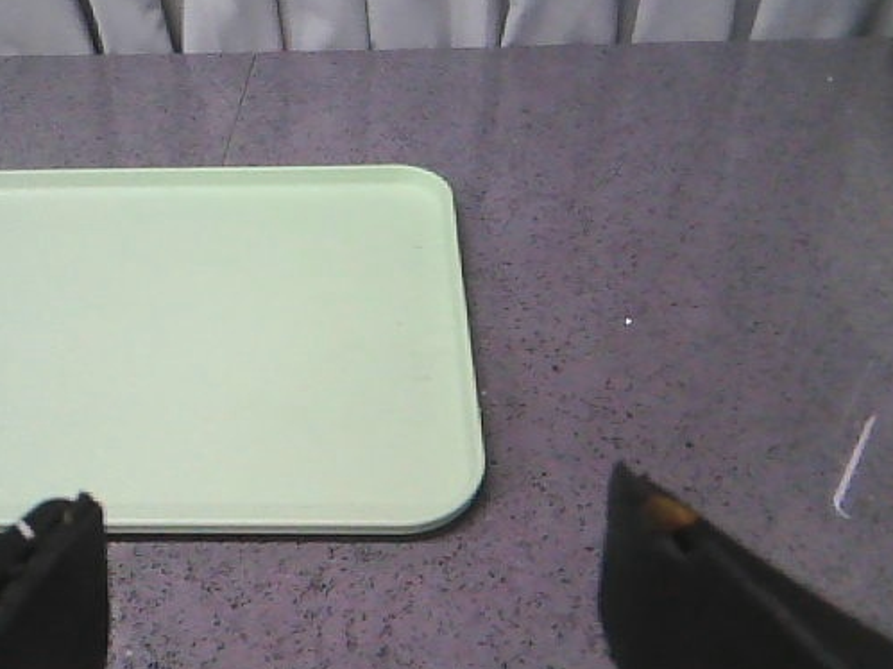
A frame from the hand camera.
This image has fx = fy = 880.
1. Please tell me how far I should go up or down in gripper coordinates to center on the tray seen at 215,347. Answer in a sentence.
You'd move 0.095 m down.
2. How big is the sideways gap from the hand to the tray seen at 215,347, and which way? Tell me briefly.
Around 0.061 m to the left.
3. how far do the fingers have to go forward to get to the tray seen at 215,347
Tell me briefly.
0.298 m forward.
